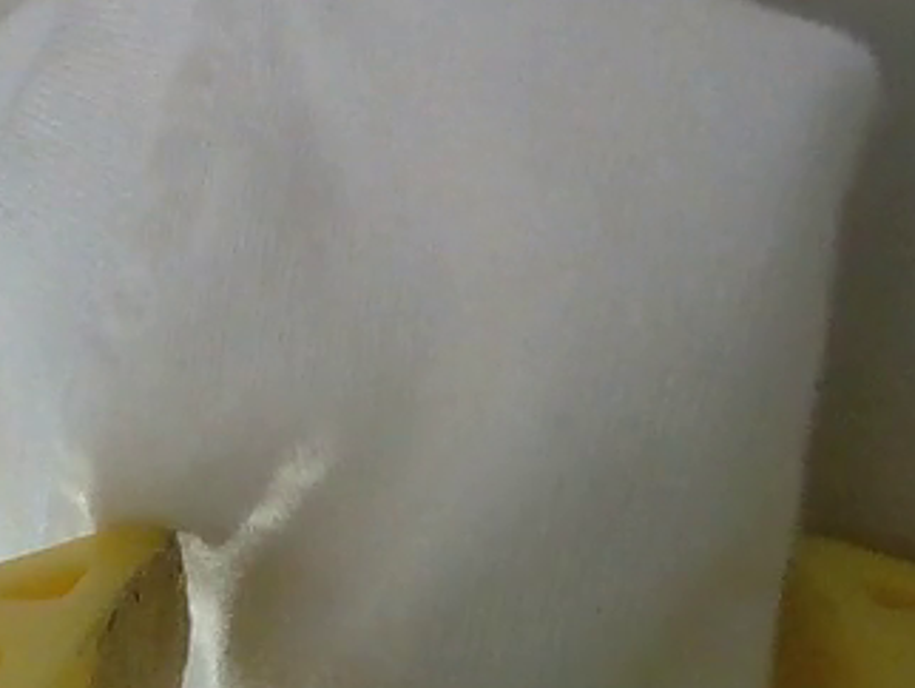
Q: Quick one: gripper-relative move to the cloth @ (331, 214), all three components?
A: Left 1.1 centimetres / up 3.0 centimetres / forward 1.0 centimetres
